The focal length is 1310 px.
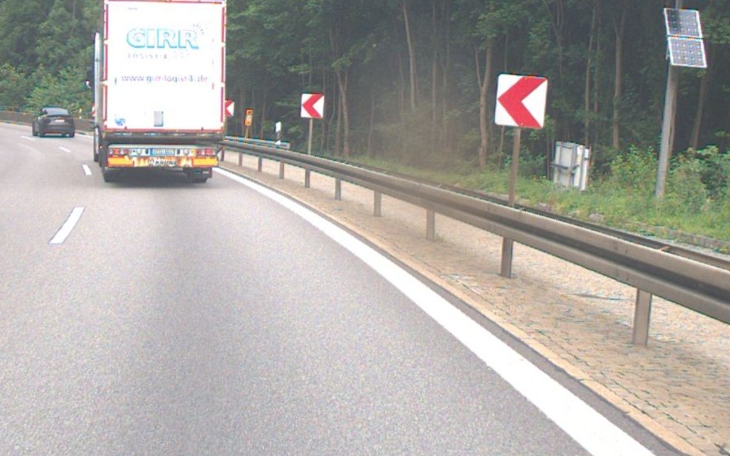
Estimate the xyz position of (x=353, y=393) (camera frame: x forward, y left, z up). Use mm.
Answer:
(7612, 70, -903)

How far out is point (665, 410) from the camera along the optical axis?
739 cm

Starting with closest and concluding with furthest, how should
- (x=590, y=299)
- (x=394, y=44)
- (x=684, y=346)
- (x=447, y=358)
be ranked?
(x=447, y=358) → (x=684, y=346) → (x=590, y=299) → (x=394, y=44)

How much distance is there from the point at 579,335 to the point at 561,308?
155cm

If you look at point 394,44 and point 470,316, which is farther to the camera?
point 394,44

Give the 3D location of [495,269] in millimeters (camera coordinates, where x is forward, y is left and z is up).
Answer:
(14576, -1417, -424)

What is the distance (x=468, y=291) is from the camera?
40.4ft

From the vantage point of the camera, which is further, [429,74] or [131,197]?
[429,74]

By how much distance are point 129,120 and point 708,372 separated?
19205 millimetres

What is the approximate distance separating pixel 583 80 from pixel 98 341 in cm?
3837

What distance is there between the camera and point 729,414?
24.5 ft

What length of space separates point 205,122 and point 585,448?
21.0 meters

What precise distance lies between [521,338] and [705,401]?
6.18ft

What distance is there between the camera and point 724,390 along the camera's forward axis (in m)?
8.40

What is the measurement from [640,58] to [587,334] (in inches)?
1516

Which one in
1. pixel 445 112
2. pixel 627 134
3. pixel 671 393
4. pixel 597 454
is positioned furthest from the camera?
pixel 445 112

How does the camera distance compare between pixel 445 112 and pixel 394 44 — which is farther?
pixel 394 44

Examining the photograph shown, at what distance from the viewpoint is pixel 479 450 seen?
633 cm

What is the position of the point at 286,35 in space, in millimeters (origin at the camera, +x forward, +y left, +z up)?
(70837, 4222, 9979)

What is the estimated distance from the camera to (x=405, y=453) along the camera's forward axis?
20.6 feet

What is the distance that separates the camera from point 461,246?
58.6ft

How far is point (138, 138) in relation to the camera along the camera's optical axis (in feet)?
87.0

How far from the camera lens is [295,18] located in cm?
6989
